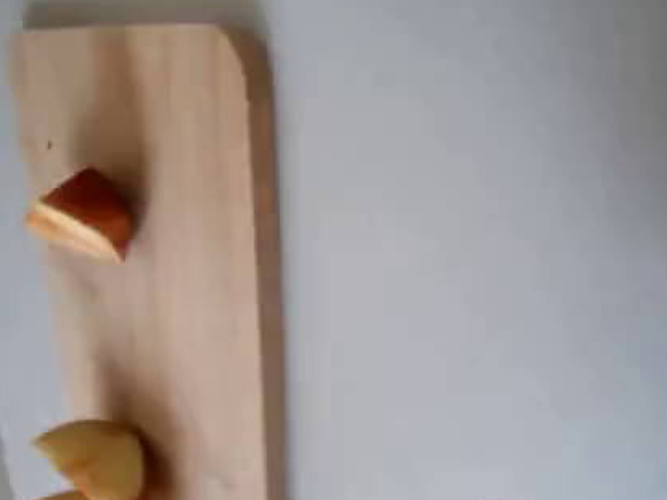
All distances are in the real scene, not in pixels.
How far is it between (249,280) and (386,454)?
0.068m

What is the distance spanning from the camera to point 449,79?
12.4cm

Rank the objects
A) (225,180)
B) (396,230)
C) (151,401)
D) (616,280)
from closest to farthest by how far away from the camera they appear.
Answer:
(616,280) → (396,230) → (225,180) → (151,401)

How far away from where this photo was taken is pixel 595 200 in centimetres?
11.0

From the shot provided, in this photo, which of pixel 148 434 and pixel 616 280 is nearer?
pixel 616 280

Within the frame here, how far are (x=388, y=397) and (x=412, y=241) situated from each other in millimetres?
48

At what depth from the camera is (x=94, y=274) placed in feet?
0.807

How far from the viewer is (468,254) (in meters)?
0.130

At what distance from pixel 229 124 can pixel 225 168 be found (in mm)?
13

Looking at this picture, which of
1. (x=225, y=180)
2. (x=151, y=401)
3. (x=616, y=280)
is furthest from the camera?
(x=151, y=401)

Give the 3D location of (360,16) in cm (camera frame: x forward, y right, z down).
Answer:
(13.5, 0.6, -5.4)

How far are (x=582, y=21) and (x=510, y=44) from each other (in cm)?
1.4

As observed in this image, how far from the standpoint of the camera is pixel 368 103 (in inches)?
5.47

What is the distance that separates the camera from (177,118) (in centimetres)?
18.0

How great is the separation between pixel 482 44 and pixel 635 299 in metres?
0.060

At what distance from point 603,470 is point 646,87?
0.263 feet

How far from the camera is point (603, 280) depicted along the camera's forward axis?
0.112m

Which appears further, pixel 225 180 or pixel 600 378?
pixel 225 180

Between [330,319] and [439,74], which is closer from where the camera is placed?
[439,74]

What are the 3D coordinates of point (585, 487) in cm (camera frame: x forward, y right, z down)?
(12.4, 5.8, 5.5)

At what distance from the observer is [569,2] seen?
106 millimetres

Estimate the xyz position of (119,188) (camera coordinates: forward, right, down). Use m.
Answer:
(0.214, -0.081, -0.023)

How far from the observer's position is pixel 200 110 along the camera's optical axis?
17.2cm
